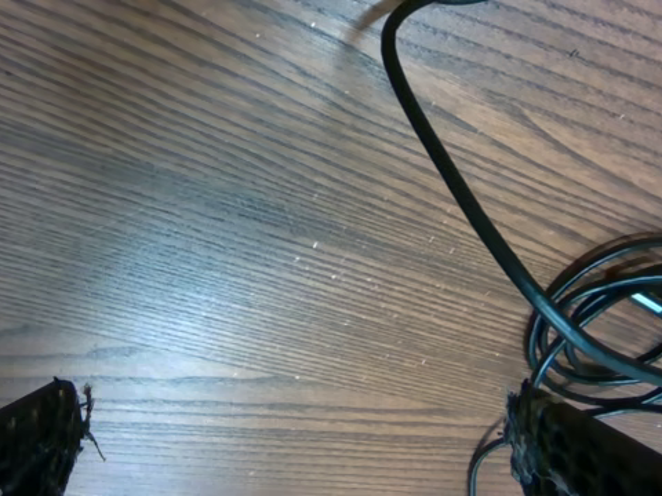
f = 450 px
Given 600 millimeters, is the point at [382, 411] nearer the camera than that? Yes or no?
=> yes
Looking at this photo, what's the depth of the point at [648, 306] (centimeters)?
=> Around 23.5 centimeters.
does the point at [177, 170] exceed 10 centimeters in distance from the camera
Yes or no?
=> yes
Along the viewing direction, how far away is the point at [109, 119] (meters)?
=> The depth is 0.157 meters.
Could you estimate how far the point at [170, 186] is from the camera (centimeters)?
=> Depth: 17.3 centimeters.
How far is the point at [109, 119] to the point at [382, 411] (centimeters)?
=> About 20.8 centimeters apart.
